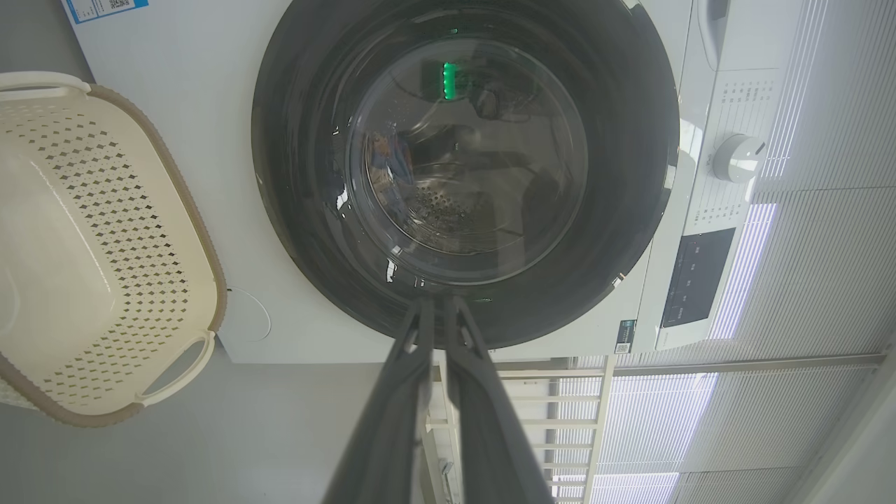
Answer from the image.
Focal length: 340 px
Question: If the robot picked up the white washing machine at [443, 135] and carried it over to the cream basket at [113, 292], would it move up or down in the image?
Answer: Down

Question: Where is the knob at [738, 158] relative to the cream basket at [113, 292] in the image, left or right?
Answer: Right

Question: Consider the knob at [738, 158]. Is the white washing machine at [443, 135] to its right or its left in the image?
Answer: Left

Question: Is the knob at [738, 158] narrow enough to fit between gripper fingers that open to 2cm? Answer yes or no.
Answer: No

Question: The direction from the cream basket at [113, 292] to the knob at [738, 158] in the image: down or up?
Answer: Up

